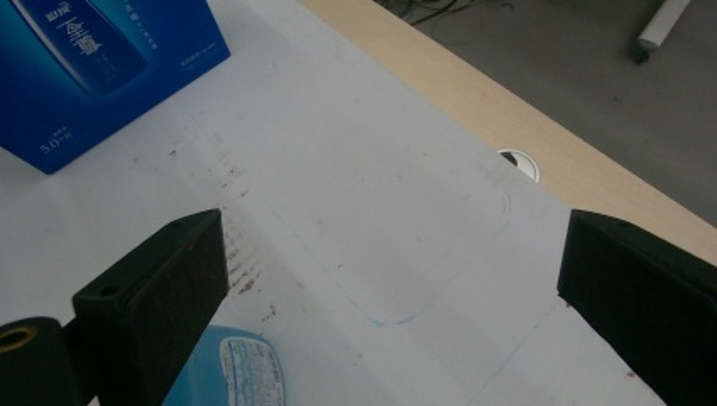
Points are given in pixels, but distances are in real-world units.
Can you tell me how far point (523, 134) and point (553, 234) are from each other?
0.125 meters

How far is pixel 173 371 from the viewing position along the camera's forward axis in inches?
2.75

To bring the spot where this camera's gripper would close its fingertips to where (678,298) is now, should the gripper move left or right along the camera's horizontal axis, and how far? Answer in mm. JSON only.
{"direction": "right", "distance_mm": 48}

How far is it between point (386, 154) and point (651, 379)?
1.048 ft

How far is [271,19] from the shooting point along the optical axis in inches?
19.23

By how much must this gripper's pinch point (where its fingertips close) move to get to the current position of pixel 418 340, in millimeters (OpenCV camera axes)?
(40, 106, 186)

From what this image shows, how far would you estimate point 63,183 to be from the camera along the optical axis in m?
0.396

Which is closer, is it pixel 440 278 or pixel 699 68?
pixel 440 278

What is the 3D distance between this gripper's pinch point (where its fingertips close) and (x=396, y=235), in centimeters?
22.9

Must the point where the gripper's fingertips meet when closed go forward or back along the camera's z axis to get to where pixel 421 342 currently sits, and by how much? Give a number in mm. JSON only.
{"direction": "forward", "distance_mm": 185}

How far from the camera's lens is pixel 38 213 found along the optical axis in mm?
382

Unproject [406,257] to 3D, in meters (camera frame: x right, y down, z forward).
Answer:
(0.044, 0.050, 0.329)

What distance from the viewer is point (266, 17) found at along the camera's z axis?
0.492m

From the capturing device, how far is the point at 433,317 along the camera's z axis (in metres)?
0.305

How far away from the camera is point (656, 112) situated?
3.811ft

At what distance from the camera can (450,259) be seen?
1.068ft

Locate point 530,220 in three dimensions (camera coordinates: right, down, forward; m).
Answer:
(0.158, 0.017, 0.335)

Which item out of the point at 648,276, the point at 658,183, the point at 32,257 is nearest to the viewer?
the point at 648,276

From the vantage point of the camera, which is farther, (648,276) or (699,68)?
(699,68)

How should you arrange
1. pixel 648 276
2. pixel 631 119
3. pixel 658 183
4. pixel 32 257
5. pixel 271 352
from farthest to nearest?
pixel 631 119, pixel 658 183, pixel 32 257, pixel 271 352, pixel 648 276

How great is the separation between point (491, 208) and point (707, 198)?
3.590 feet

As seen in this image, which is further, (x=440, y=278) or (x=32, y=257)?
(x=32, y=257)

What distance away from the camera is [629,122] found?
1155 millimetres

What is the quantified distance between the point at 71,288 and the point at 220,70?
0.939ft

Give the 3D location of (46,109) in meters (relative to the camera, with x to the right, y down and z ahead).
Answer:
(-0.304, -0.091, 0.356)

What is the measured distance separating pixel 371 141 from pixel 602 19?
1454 millimetres

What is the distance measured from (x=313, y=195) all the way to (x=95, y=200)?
23.3 cm
